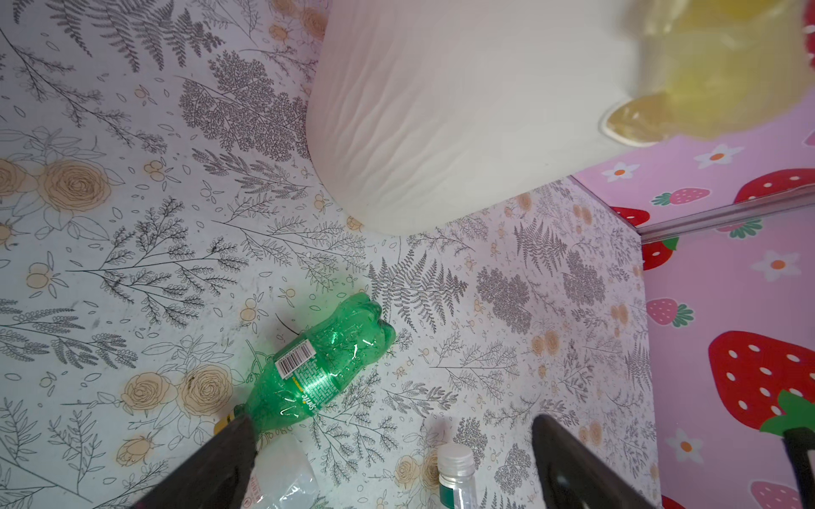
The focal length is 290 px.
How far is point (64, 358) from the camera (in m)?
0.207
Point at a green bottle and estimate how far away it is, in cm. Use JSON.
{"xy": [321, 365], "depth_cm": 23.6}
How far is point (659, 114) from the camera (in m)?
0.126
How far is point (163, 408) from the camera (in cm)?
22.9
